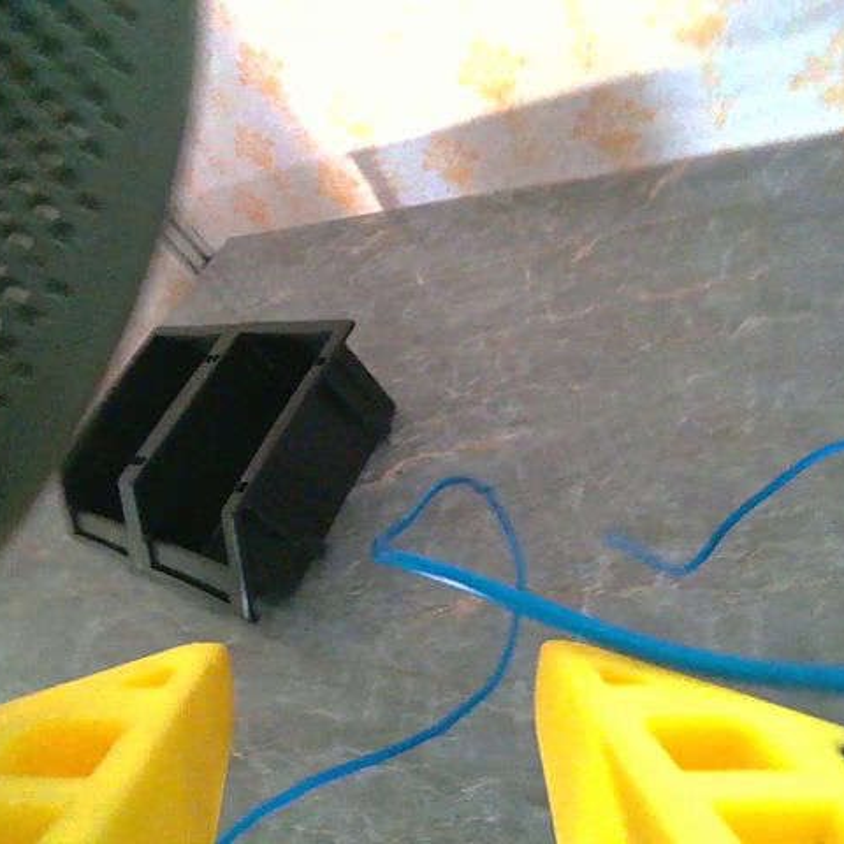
> I need to know whether the black two-slot bin at pixel <211, 470> is less than 30 centimeters from the hand's fingertips.
[a] Yes
[b] No
[b]
